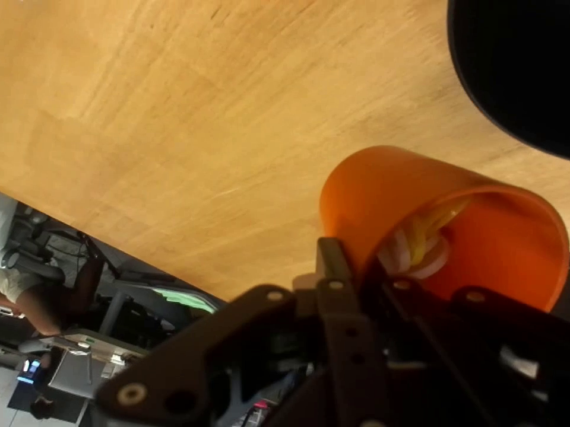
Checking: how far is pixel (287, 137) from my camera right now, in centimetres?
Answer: 34.3 cm
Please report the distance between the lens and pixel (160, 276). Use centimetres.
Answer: 203.5 cm
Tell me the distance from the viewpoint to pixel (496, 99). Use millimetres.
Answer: 191 mm
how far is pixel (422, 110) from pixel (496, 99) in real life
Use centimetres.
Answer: 9.7 cm
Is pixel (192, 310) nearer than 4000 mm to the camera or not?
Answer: yes
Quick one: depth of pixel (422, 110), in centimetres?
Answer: 28.6 cm
